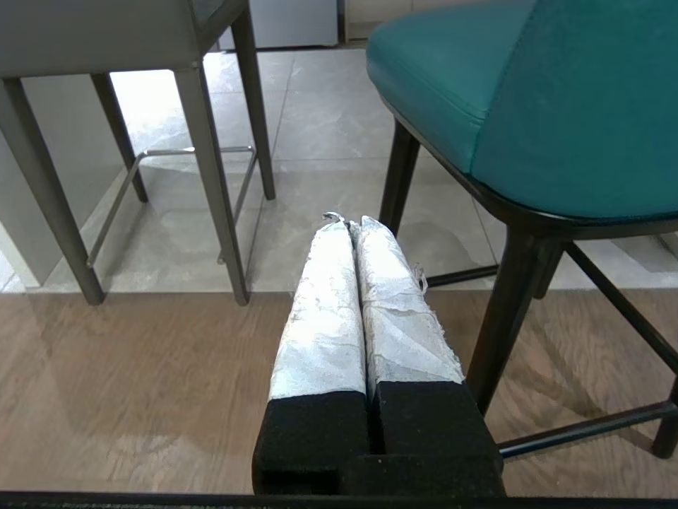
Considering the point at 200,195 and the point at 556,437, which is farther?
the point at 200,195

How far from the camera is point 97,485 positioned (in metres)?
0.72

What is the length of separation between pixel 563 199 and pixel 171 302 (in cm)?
87.3

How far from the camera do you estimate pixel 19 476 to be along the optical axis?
2.357 feet

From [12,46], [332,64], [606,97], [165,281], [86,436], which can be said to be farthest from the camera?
[332,64]

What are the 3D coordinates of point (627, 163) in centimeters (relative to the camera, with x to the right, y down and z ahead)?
(18.5, -5.8, 30.5)

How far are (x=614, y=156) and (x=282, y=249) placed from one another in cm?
90.2

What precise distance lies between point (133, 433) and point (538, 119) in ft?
2.60

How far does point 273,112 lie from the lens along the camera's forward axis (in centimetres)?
173.7

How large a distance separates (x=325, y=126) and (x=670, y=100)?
4.707 feet

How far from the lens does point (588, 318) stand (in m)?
0.97

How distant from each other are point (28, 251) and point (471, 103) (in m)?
1.04

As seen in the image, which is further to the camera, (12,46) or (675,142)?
(12,46)

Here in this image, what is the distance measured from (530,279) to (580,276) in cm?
72.1

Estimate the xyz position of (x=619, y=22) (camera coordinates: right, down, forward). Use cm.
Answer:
(14.8, -12.2, 25.2)

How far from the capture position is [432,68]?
42.7 cm

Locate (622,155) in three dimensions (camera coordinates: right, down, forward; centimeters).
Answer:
(18.0, -6.3, 30.2)

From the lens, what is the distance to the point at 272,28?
2226 millimetres

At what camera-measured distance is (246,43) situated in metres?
1.00

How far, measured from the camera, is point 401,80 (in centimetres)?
47.1

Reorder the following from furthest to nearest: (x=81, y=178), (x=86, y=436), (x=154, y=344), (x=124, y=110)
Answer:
(x=124, y=110) → (x=81, y=178) → (x=154, y=344) → (x=86, y=436)

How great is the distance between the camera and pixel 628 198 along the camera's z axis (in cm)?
32.3

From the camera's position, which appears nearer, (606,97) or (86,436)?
(606,97)
